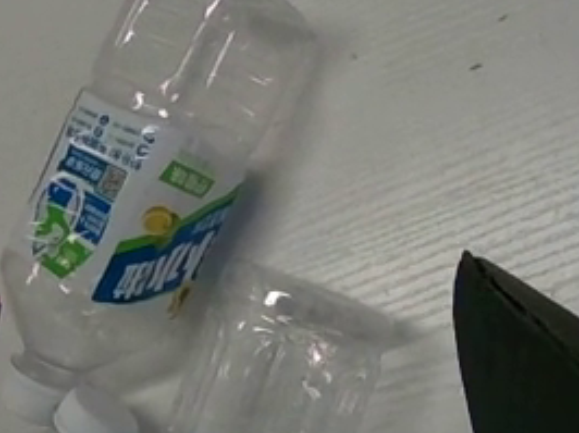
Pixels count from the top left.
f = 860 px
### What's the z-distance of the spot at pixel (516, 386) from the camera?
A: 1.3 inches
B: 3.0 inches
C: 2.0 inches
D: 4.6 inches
D

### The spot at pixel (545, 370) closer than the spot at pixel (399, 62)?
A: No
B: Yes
B

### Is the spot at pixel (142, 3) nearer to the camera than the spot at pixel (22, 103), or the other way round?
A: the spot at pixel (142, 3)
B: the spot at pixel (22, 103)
A

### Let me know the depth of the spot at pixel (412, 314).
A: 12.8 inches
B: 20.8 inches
A

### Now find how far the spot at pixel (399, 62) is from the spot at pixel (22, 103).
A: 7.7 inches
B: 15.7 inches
A

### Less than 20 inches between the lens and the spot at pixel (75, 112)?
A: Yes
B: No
A

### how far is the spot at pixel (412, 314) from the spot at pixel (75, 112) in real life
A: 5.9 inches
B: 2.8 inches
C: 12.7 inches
A

